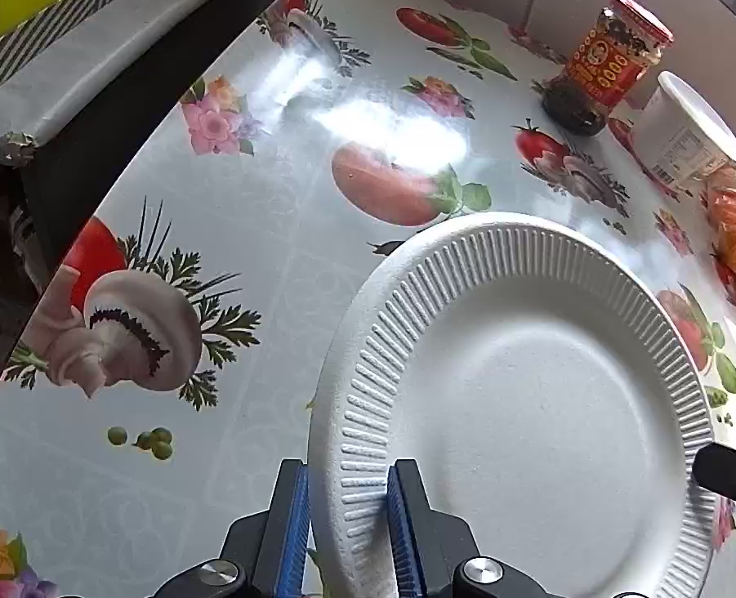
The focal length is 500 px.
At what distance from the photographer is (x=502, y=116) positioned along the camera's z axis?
1.250 ft

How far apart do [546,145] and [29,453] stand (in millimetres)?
403

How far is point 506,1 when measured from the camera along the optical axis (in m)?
0.54

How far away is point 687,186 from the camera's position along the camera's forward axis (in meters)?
0.44

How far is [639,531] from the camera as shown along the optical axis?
5.95 inches

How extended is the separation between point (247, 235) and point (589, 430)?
0.17 m

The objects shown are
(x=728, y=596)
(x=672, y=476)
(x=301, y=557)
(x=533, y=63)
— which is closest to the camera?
(x=301, y=557)

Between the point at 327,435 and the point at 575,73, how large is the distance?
1.330 feet

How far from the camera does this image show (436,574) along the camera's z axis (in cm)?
7.5

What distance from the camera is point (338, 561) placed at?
105 millimetres

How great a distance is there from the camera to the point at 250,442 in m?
0.18

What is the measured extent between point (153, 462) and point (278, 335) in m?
0.08

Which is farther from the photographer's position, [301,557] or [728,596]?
[728,596]

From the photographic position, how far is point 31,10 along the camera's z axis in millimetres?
227

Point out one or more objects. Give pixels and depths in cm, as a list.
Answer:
- white ribbed foam plate (519, 404): 15.4 cm

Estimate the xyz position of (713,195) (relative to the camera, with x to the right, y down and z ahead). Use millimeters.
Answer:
(391, -127, 463)

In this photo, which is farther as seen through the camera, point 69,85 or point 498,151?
point 498,151

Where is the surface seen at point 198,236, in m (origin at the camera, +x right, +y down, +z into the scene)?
(-0.078, -0.030, 0.223)
